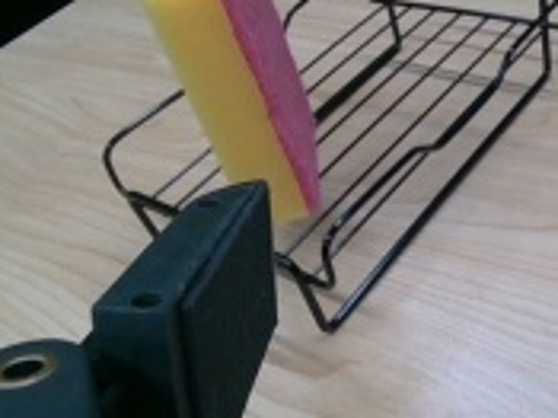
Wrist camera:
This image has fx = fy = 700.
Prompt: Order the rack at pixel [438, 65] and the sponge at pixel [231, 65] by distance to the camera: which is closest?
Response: The sponge

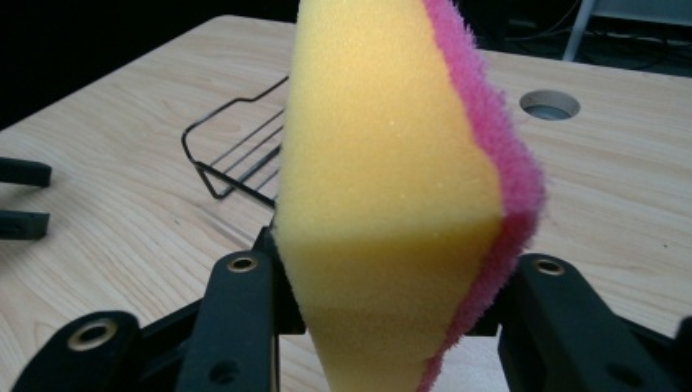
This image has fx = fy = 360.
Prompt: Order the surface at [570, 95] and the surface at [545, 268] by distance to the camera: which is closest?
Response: The surface at [545, 268]

